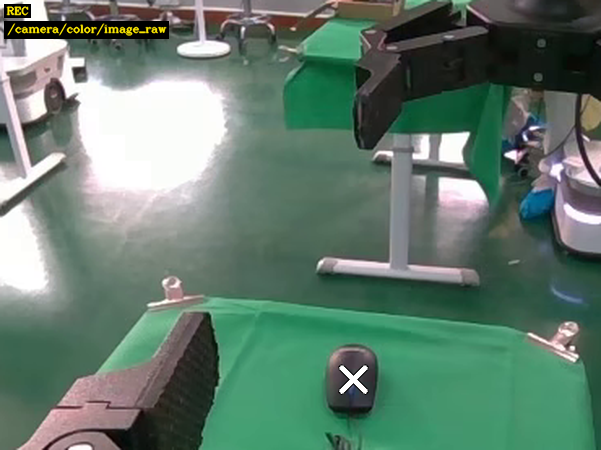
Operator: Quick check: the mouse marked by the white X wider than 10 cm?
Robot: No
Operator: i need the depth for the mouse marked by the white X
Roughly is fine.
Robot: 85 cm, roughly.
